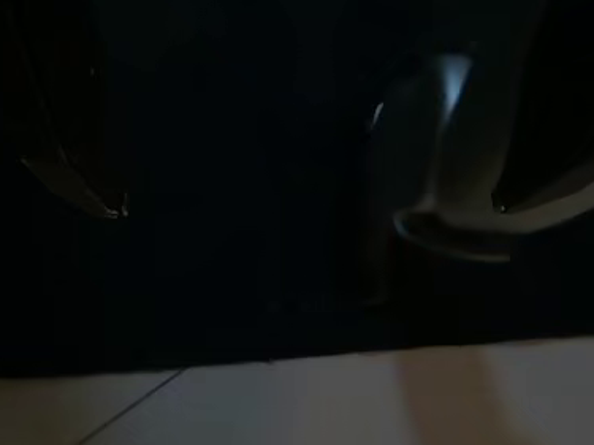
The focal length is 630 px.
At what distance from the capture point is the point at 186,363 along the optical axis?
65.0cm

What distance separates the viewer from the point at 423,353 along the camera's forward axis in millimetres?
638

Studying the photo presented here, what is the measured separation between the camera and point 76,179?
0.095 m

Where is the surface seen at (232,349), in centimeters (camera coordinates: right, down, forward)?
(-6.8, 13.3, 64.9)

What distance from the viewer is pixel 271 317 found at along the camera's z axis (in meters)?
0.651

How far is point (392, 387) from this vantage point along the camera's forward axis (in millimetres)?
635

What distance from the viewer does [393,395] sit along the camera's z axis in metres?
0.634

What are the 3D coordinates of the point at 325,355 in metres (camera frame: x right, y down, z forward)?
(0.030, 0.137, 0.640)

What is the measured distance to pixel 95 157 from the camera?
0.310ft

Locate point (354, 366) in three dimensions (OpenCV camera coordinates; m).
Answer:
(0.059, 0.148, 0.639)

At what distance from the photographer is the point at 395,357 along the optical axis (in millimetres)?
638

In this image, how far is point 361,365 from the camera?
63.9 centimetres
